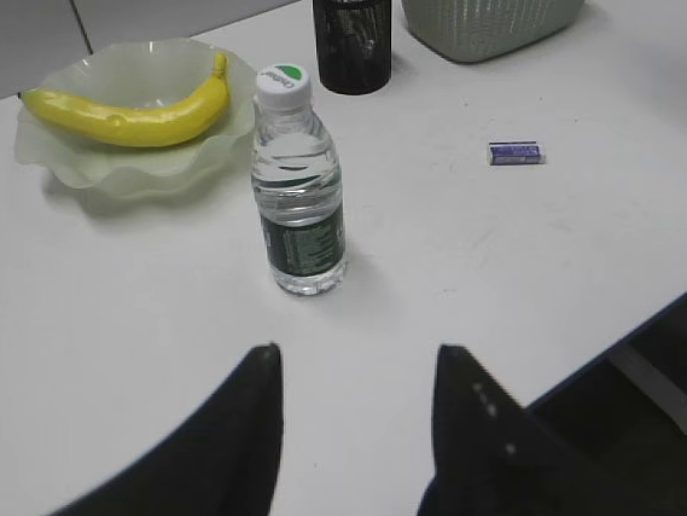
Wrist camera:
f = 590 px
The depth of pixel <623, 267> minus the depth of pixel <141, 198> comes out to -0.075 metres.
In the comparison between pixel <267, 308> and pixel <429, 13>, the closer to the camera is pixel <267, 308>.
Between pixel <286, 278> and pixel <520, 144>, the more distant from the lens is pixel <520, 144>.
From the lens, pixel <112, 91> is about 0.582 metres away.
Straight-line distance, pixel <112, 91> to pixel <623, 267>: 0.488 metres.
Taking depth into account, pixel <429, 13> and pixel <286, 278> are 0.357 metres apart.
